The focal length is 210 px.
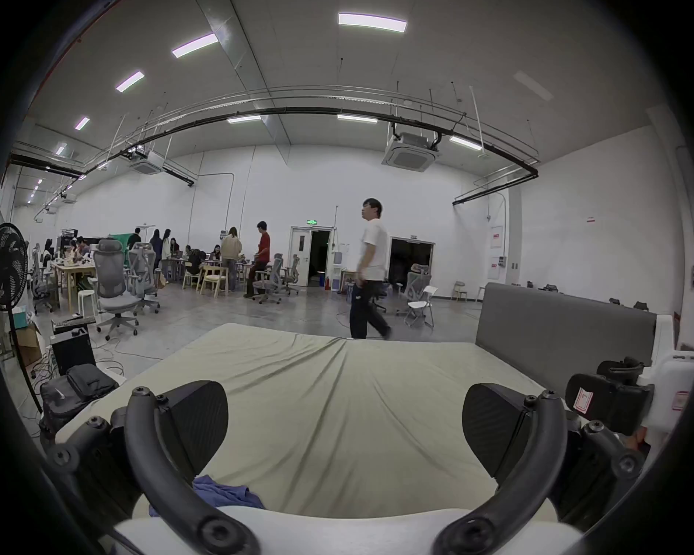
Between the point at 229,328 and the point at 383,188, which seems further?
the point at 383,188

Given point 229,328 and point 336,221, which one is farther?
point 336,221

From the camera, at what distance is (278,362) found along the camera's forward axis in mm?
973

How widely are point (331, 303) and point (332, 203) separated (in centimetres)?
369.4

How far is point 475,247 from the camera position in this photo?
7.221 metres

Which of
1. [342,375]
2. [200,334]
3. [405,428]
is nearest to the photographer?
[405,428]

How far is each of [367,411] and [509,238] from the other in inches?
314.33

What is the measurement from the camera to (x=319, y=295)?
607.4 cm

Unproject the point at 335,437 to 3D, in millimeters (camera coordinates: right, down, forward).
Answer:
(-36, 500, 531)

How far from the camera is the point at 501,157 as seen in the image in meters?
5.067

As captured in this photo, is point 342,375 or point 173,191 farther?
point 173,191

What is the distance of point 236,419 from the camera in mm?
523

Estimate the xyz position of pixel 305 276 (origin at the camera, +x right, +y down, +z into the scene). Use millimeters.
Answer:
(-1434, -21, 7192)

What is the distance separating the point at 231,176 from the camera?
6.704 meters

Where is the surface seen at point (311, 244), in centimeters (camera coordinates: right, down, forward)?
(-124.8, -114.2, 720.3)

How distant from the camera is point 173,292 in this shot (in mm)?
3891

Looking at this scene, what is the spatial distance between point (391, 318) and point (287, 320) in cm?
209.3

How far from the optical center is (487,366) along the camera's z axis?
1032 millimetres

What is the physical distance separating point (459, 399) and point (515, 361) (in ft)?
2.067

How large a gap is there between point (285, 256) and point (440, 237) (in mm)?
5637

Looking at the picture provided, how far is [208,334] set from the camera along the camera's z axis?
3.773 feet

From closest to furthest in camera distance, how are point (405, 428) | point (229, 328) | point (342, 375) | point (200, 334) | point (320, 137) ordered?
1. point (405, 428)
2. point (342, 375)
3. point (229, 328)
4. point (200, 334)
5. point (320, 137)

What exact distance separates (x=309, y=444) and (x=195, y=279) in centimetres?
608.1
